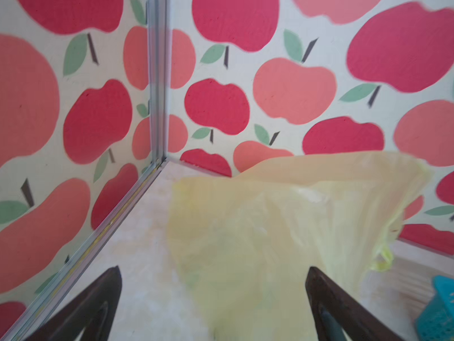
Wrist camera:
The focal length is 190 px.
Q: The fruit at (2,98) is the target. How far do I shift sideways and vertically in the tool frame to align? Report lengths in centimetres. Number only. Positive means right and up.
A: (-23.3, 5.5)
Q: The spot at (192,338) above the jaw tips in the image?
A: no
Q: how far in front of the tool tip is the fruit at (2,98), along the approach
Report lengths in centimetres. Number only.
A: 16.4
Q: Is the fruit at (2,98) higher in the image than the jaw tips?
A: yes
